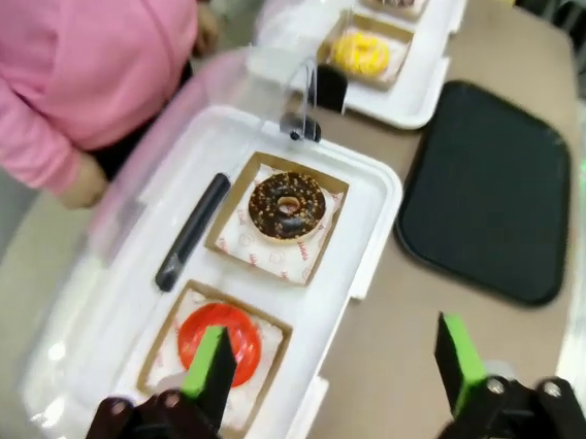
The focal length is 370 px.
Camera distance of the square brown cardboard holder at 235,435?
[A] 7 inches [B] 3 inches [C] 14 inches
C
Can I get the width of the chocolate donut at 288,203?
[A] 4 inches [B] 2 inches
A
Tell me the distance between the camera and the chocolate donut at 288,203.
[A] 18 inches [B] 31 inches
A
